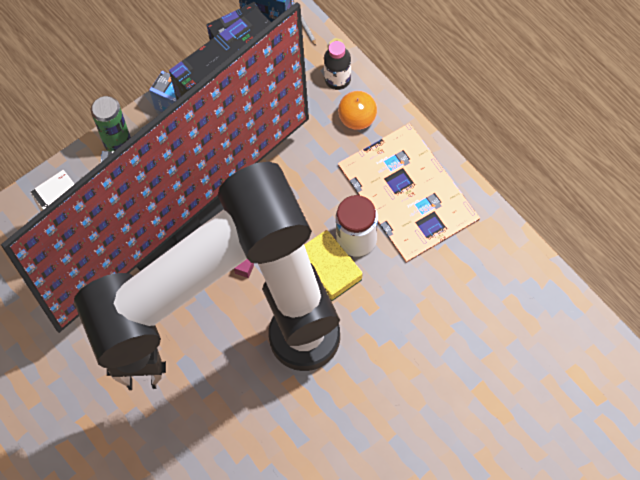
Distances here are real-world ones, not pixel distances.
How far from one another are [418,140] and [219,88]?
20.68 inches

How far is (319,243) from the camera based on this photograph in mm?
2257

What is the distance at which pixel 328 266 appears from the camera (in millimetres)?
2239

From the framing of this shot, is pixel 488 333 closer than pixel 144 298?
No

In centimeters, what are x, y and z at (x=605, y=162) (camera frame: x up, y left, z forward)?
(19.1, -70.4, 310.3)

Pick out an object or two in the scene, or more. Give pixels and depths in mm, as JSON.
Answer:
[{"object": "can", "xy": [110, 122], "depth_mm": 2269}, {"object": "book", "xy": [409, 192], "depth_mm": 2320}]

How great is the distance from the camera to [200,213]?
2314mm

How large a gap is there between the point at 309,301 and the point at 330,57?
574mm

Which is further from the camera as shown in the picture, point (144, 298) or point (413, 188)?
point (413, 188)

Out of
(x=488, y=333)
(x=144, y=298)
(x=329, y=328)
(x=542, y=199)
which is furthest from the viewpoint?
(x=542, y=199)

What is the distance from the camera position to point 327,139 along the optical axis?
93.71 inches

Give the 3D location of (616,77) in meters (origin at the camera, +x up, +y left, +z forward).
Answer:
(0.413, -0.754, 3.200)

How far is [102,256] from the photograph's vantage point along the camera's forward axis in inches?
81.56

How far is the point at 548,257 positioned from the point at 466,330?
20.7 centimetres

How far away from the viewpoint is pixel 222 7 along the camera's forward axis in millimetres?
3321

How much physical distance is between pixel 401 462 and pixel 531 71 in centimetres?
141.3

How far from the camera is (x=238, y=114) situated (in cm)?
208.0

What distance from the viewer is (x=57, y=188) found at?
84.69 inches
